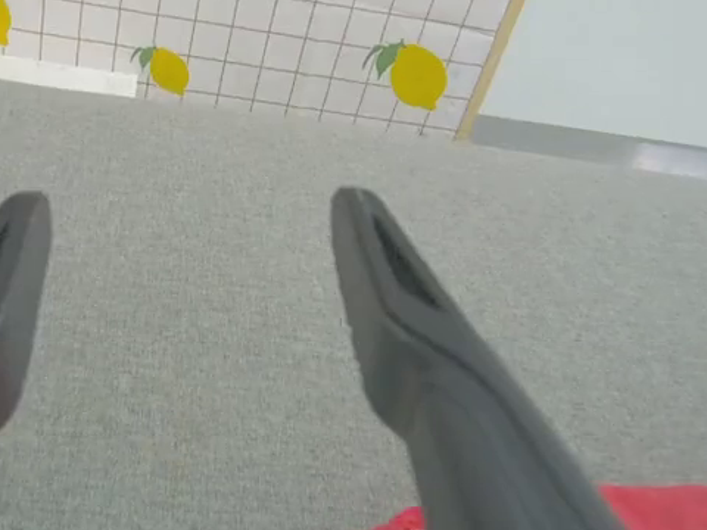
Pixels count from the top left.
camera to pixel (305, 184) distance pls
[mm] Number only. 388
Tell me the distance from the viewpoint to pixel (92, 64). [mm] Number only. 889
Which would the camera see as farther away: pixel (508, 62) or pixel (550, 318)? pixel (508, 62)
